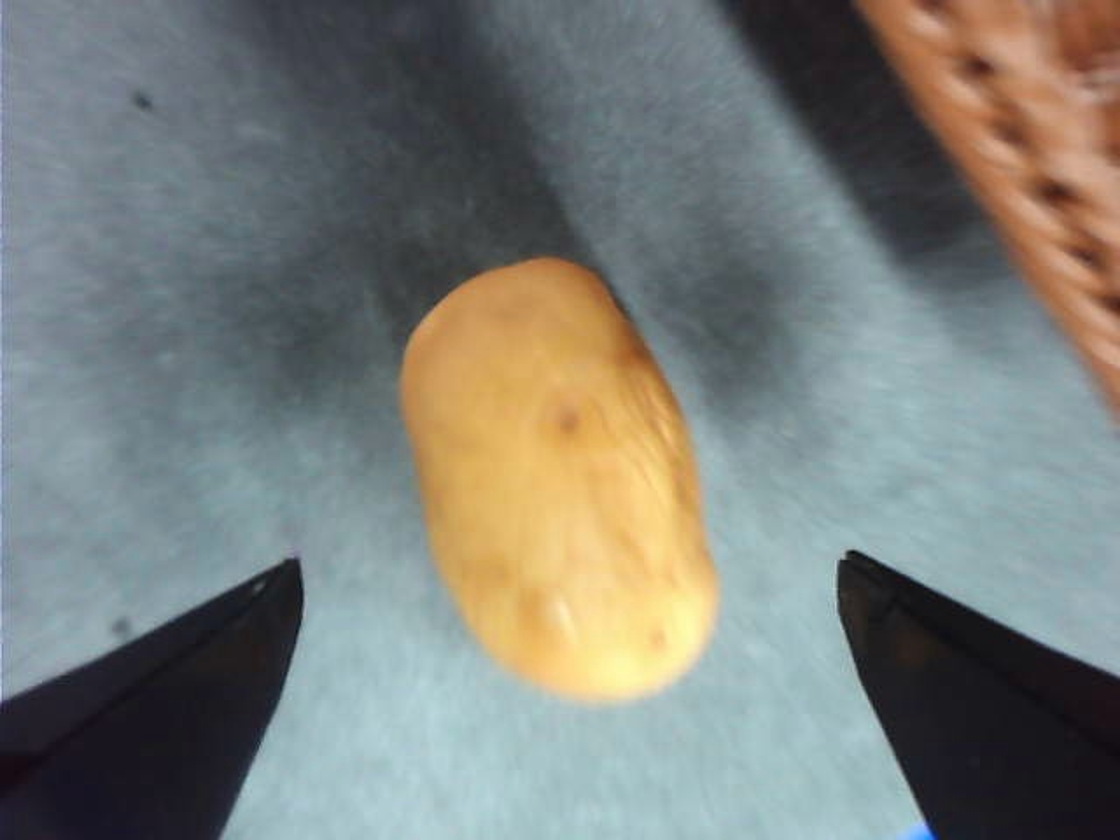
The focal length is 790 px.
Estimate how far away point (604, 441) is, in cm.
14.4
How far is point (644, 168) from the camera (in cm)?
19.5
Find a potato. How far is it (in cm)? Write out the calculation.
Position in the image: (557, 476)
Endpoints: (513, 264), (602, 700)
Apparent span = √((602 - 513)² + (700 - 264)²) = 445 px
Physical span ≈ 8.3 cm
Depth = focal length · physical span / apparent span = 790 · 8.3 / 445 = 14.7 cm
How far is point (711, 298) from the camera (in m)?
0.20
